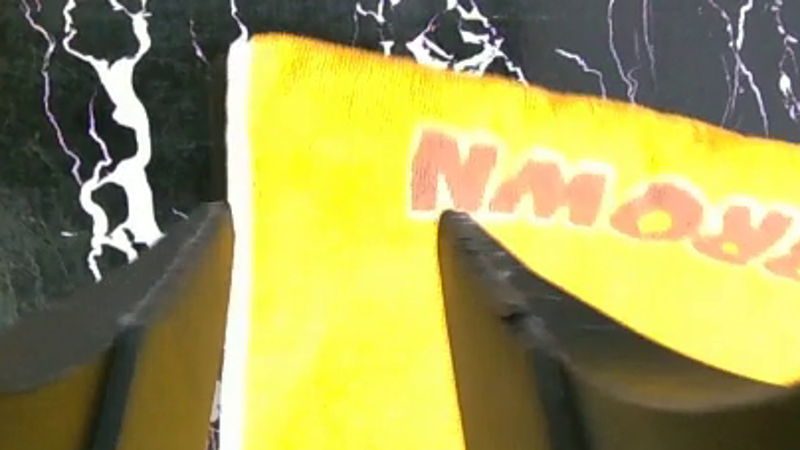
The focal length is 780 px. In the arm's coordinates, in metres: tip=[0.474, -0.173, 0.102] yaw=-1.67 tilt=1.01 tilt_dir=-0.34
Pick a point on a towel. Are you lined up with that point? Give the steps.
Towel: pixel (349, 439)
Going straight down, the gripper lands at: (239, 225)
Error right in the picture ≈ 0.036 m
Error up in the picture ≈ -0.064 m
Picture right, in the arm's axes = (cos(yaw), sin(yaw)) = (cos(-1.67), sin(-1.67)) = (-0.099, -0.995)
Picture up, in the arm's axes = (-sin(yaw), cos(yaw)) = (0.995, -0.099)
Move = error right × picture right + error up × picture up = 0.036 × (-0.099, -0.995) + (-0.064) × (0.995, -0.099) = (-0.067, -0.029) m
New position = tip + move = (0.474, -0.173) + (-0.067, -0.029) = (0.407, -0.202) m
Length of the move = √((-0.067)² + (-0.029)²) = 0.073 m
Lined up (within 0.02 m)? 0.073 ≥ 0.02, so no
